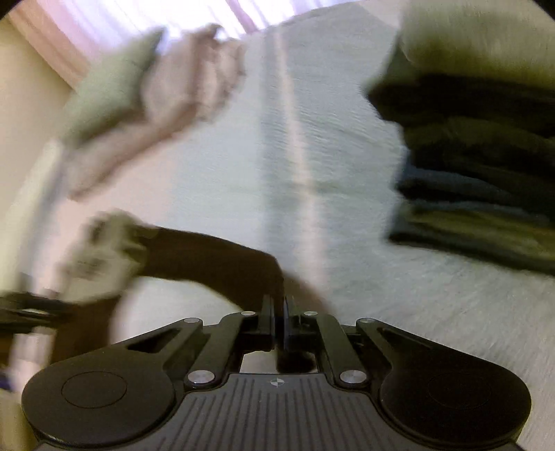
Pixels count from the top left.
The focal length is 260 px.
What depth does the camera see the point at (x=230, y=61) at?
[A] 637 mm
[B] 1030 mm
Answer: A
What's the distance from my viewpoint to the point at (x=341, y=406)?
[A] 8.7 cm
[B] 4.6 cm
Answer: B
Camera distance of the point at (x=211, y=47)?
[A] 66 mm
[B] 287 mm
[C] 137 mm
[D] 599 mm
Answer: D
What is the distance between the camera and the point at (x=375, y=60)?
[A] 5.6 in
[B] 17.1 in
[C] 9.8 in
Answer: B
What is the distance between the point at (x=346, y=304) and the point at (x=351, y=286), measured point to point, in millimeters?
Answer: 21 mm
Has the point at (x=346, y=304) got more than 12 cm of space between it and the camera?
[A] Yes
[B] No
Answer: A
